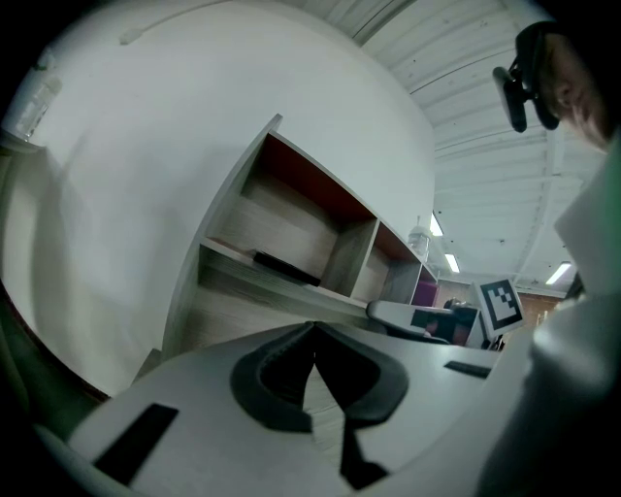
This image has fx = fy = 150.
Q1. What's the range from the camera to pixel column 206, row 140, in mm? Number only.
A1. 264

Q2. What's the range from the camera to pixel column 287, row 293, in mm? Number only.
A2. 376

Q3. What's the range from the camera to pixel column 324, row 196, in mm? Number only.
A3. 351

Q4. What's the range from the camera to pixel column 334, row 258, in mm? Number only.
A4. 419

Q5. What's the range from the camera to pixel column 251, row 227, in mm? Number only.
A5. 332

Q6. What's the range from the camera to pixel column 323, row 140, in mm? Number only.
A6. 411

